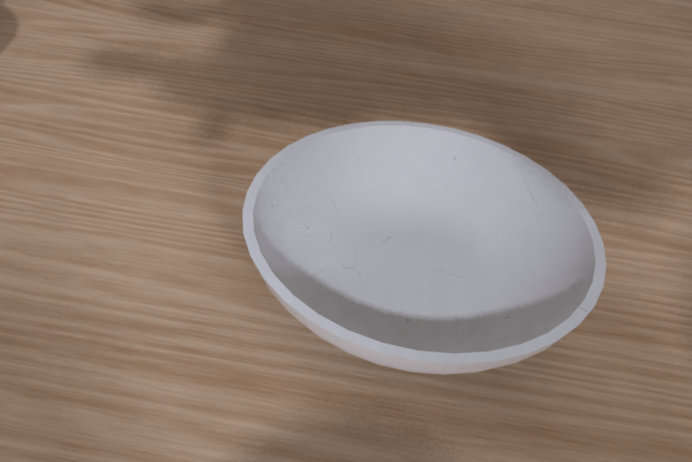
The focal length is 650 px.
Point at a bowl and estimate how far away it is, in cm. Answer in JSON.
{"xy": [423, 246], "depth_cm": 21.7}
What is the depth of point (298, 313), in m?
0.161
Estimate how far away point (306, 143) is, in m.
0.215
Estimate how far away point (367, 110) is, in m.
0.288
